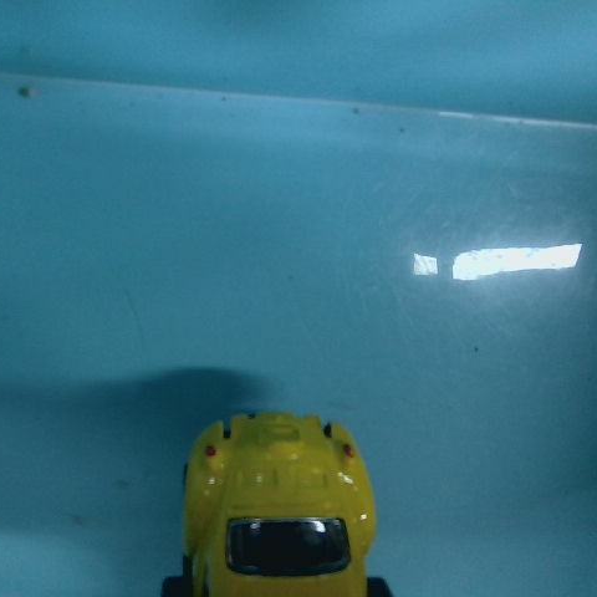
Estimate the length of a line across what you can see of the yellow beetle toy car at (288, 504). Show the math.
Real span ≈ 4.2 cm
Opposite edges: (184, 504), (373, 504)
Span in the image = 373 - 184 = 189 px
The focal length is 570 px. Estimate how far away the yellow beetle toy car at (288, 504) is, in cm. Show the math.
Depth = focal length · real span / span in the image = 570 · 4.2 / 189 = 12.7 cm
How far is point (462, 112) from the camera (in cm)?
15.6
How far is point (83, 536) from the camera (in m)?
0.178
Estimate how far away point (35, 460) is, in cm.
17.2
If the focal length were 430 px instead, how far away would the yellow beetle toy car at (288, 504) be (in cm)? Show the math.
Depth = focal length · real span / span in the image = 430 · 4.2 / 189 = 9.6 cm
